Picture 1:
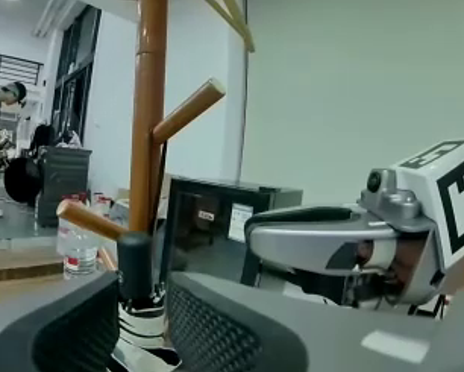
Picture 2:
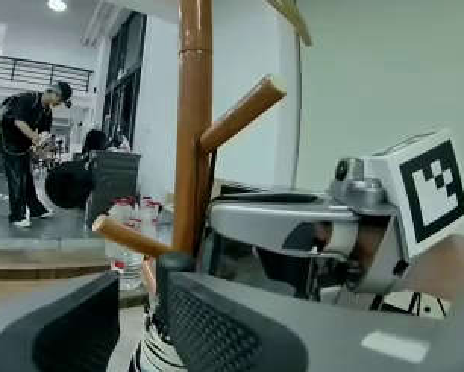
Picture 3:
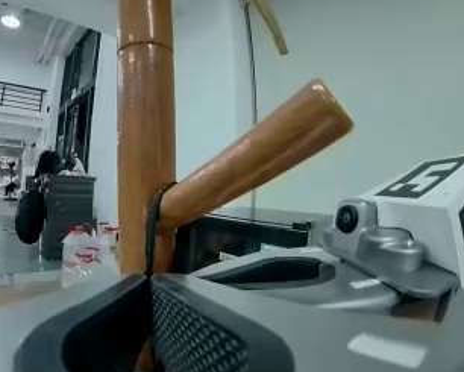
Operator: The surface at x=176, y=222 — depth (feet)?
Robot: 0.4 ft
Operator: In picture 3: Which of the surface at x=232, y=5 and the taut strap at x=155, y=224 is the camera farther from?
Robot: the surface at x=232, y=5
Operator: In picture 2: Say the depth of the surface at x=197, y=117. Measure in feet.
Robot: 0.6 ft
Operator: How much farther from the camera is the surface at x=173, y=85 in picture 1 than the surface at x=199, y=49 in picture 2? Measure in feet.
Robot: 5.1 ft
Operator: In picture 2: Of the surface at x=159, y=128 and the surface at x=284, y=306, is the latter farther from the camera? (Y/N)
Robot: N
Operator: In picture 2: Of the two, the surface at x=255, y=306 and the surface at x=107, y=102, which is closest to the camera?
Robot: the surface at x=255, y=306
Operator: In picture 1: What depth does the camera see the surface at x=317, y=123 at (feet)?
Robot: 4.7 ft
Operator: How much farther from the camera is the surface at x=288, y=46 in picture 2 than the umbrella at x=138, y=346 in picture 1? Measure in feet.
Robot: 4.3 ft
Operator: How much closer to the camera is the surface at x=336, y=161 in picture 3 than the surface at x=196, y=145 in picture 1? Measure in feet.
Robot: 1.0 ft
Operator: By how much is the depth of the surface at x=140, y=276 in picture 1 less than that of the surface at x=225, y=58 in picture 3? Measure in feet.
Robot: 4.1 ft
